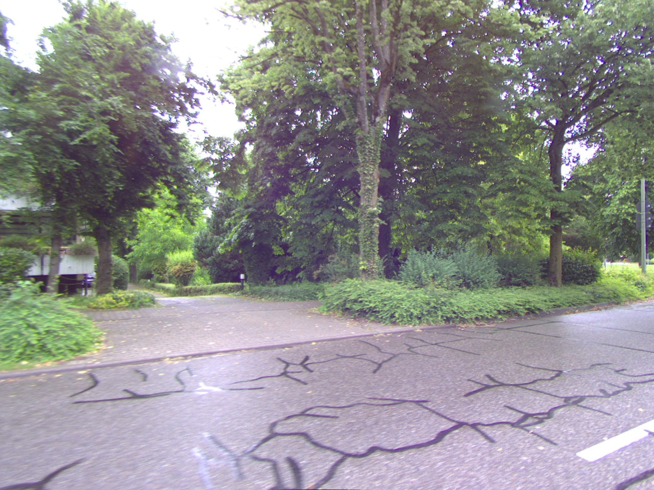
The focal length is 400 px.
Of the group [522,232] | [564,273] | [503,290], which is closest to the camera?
[503,290]

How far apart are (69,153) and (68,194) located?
982 millimetres

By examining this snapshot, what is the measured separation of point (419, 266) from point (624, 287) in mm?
9963

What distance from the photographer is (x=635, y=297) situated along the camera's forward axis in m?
15.1

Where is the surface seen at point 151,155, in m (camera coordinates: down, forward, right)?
(-2.82, 13.18, -5.74)

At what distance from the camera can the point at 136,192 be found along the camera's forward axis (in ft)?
41.7

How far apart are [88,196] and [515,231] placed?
22.4 m

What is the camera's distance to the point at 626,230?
95.8 ft

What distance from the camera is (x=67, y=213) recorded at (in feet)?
33.7

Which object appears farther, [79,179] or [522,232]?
[522,232]

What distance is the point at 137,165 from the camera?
1218 centimetres

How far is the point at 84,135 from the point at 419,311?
27.4ft

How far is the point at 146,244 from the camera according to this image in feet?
120

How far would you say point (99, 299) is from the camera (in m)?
10.3

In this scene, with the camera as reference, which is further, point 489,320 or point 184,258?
point 184,258

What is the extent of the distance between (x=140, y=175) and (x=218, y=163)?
3550mm

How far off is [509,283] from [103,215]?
12.6 metres

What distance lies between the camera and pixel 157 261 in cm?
3632

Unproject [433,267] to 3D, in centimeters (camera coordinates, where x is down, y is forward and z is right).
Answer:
(56, 1050, 277)

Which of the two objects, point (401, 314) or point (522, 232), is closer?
point (401, 314)

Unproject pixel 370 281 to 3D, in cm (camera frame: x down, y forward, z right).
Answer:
(88, 995, 109)

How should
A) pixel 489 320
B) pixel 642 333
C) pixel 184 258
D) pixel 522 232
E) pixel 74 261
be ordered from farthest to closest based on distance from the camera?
pixel 184 258, pixel 522 232, pixel 74 261, pixel 489 320, pixel 642 333

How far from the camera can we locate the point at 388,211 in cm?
1341
